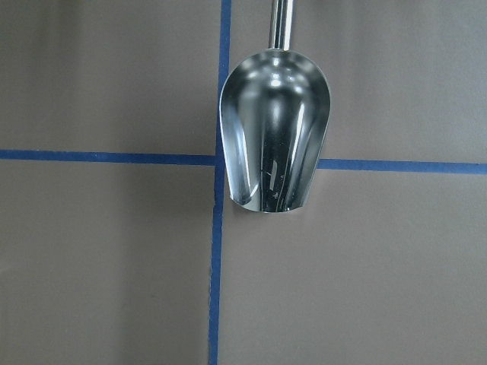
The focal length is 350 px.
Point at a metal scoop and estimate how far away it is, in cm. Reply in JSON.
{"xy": [275, 136], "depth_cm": 31.6}
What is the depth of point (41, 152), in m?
0.362
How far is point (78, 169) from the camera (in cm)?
35.9
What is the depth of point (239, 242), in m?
0.350
